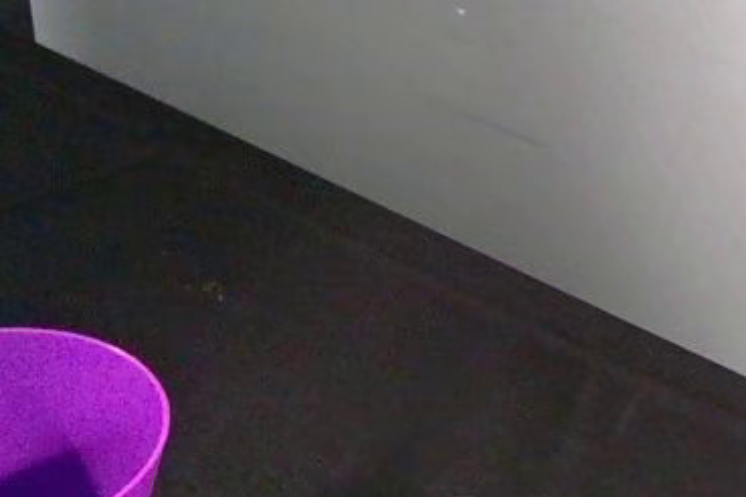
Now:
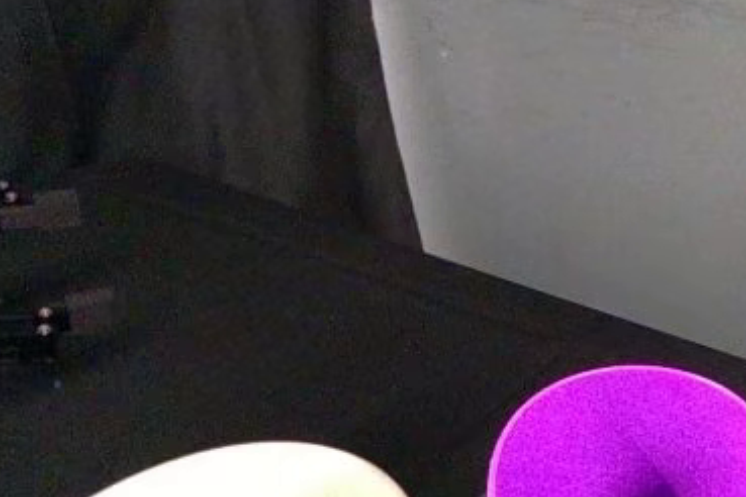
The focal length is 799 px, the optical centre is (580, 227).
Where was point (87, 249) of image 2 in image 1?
out of view
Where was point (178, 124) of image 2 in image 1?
out of view
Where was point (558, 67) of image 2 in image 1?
out of view
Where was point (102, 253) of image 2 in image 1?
out of view
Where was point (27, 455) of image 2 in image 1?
out of view
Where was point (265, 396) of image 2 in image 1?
out of view
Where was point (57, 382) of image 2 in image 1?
out of view
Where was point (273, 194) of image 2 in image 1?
out of view
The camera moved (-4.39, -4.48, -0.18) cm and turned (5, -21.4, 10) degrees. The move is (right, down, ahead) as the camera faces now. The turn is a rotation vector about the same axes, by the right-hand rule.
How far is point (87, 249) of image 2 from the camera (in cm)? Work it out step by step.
Match in image 1: out of view, so can't triangulate
Estimated depth ~ 62.2 cm
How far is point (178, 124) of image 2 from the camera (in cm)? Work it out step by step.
Match in image 1: out of view, so can't triangulate
Estimated depth ~ 86.4 cm
